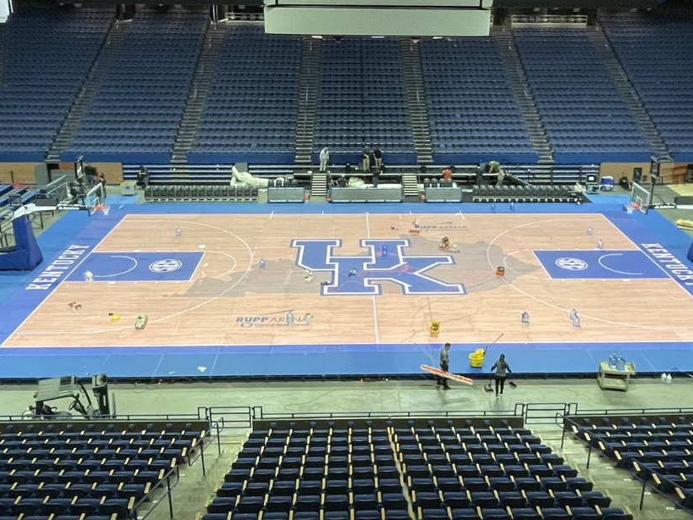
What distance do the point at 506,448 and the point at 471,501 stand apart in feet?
10.3

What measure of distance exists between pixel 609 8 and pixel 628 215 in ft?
74.2

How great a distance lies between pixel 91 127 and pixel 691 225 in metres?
33.9

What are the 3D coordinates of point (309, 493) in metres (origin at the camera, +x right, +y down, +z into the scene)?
(-0.63, 3.96, 12.14)

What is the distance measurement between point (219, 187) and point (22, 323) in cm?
1626

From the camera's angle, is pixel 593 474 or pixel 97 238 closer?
pixel 593 474

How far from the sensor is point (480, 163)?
41.8m

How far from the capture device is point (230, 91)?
153ft

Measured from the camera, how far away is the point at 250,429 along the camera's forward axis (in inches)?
707

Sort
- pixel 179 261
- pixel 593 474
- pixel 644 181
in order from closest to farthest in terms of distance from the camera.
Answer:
pixel 593 474 → pixel 179 261 → pixel 644 181

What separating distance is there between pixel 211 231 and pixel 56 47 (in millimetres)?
24327

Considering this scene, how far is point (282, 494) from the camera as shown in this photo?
39.5 ft

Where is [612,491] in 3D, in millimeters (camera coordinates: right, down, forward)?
(5172, 4504, 13747)

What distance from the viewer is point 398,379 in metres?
20.6

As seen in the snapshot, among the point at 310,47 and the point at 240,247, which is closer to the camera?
the point at 240,247

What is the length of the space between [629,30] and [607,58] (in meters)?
3.84

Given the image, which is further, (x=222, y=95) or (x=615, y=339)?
(x=222, y=95)

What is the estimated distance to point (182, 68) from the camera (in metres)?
47.8

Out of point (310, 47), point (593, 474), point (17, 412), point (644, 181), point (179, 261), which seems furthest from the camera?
point (310, 47)

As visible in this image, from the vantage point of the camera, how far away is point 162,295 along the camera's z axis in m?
25.9

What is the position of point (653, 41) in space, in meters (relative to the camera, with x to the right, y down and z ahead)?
(21.73, -15.41, 49.82)

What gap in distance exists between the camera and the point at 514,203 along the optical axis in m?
37.4

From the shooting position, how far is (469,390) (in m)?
20.0
